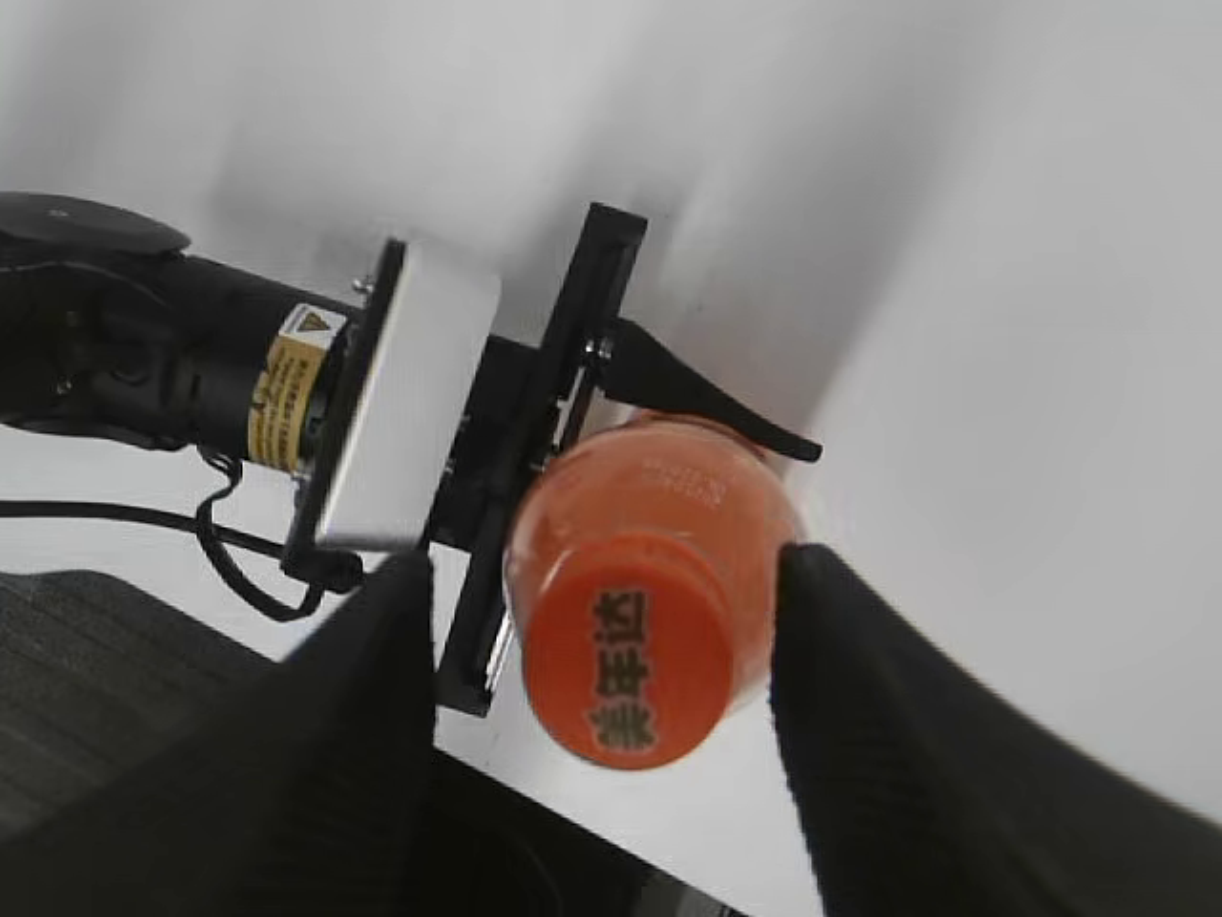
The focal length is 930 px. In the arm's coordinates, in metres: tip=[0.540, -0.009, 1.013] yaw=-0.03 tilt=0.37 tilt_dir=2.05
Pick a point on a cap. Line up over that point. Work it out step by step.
Cap: pixel (625, 656)
Going straight down, the gripper lands at: (606, 620)
Error right in the picture ~ 0.002 m
Error up in the picture ~ -0.004 m
Picture right, in the arm's axes = (cos(yaw), sin(yaw)) = (cos(-0.03), sin(-0.03)) = (1.000, -0.030)
Picture up, in the arm's axes = (-sin(yaw), cos(yaw)) = (0.030, 1.000)
Move = error right * picture right + error up * picture up = 0.002 * (1.000, -0.030) + (-0.004) * (0.030, 1.000) = (0.002, -0.004) m
Target = tip + move = (0.540, -0.009) + (0.002, -0.004) = (0.542, -0.013) m
Length of the move = sqrt(0.002**2 + (-0.004)**2) = 0.004 m
Lined up before moving (within 0.02 m)? 0.004 < 0.02, so yes
